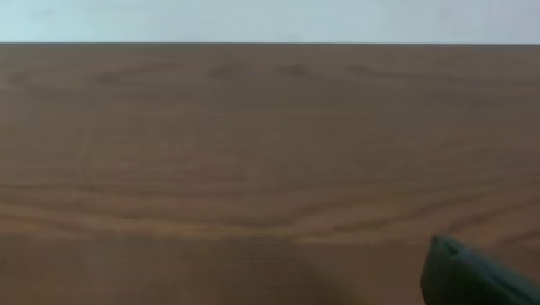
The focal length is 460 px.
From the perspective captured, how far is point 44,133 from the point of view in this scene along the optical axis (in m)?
0.403

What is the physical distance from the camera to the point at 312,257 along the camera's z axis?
1.056 ft

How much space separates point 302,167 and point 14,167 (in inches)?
9.61

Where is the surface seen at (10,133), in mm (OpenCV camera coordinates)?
(-244, -16, 399)

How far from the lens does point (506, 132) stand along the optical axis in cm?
46.9

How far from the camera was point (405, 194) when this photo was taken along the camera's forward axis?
0.384m

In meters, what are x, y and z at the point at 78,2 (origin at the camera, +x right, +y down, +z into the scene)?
(-0.242, -0.190, 0.538)

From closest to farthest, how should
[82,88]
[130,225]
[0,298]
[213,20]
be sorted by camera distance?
1. [0,298]
2. [130,225]
3. [82,88]
4. [213,20]

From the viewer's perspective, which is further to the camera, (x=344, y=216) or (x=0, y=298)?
(x=344, y=216)

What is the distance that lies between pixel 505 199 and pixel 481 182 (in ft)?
0.069

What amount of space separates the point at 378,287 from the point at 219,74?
30.1 cm

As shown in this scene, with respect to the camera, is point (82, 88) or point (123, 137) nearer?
point (123, 137)

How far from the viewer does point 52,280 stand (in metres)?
0.282

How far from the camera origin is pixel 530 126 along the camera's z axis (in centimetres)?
48.0

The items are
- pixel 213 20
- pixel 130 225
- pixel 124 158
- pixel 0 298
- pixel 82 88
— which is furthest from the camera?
pixel 213 20

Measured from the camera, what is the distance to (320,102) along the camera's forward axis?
48.7 centimetres

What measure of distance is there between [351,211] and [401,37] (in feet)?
1.066

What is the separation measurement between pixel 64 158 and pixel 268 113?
0.200 metres

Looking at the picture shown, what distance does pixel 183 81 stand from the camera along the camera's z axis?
503mm

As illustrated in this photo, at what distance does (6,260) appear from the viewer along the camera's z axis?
0.289 m

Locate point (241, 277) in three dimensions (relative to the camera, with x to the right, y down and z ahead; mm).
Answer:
(-19, 79, 302)

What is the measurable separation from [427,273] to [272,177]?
28.2cm
